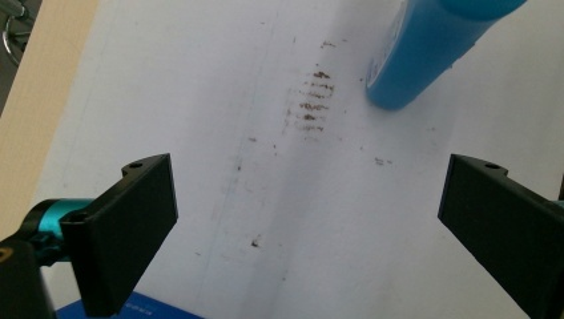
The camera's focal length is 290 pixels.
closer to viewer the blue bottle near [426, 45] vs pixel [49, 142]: blue bottle near [426, 45]
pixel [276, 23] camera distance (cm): 29.8
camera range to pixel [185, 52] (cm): 30.3
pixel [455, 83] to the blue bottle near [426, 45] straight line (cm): 13.9
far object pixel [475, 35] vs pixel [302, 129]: pixel [302, 129]
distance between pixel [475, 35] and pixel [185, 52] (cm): 25.9
